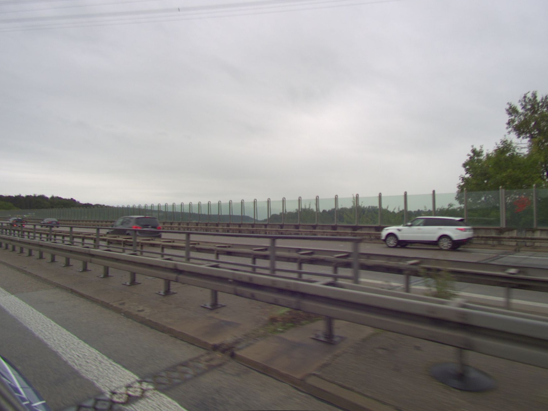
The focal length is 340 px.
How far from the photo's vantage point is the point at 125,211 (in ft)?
184

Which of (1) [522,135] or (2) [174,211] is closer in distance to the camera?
(1) [522,135]

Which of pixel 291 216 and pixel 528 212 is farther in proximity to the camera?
pixel 291 216

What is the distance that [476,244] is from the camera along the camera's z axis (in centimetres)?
1683

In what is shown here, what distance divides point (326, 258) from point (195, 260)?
5.12m

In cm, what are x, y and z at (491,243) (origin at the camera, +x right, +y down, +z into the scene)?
(1062, 182, 1645)

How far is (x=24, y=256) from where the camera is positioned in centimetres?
1327

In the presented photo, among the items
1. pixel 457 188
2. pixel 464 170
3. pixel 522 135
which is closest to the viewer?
pixel 457 188

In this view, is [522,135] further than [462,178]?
Yes

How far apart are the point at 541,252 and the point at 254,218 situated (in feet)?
79.1

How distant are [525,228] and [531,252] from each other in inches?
93.7

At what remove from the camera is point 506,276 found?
16.0 metres

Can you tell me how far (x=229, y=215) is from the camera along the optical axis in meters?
38.4

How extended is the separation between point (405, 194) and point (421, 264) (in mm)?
14547

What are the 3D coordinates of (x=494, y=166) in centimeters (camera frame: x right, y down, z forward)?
(1574, -269, 2408)

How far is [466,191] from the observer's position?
24.8 meters

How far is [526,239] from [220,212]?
2936 cm

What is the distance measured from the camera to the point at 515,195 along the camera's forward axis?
22910mm

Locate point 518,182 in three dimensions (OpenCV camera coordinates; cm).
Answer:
(1683, -157, 2311)

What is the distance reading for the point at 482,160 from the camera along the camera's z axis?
93.8 feet

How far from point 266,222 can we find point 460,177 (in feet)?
57.9

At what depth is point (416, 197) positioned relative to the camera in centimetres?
2417

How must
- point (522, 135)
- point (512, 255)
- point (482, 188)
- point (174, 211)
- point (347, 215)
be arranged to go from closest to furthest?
point (512, 255) < point (482, 188) < point (347, 215) < point (522, 135) < point (174, 211)
